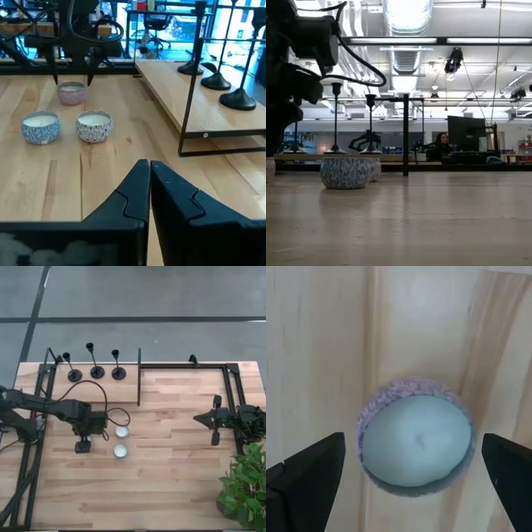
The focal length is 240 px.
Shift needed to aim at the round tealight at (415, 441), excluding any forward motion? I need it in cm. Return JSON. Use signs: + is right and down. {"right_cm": -0.1, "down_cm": -0.4}
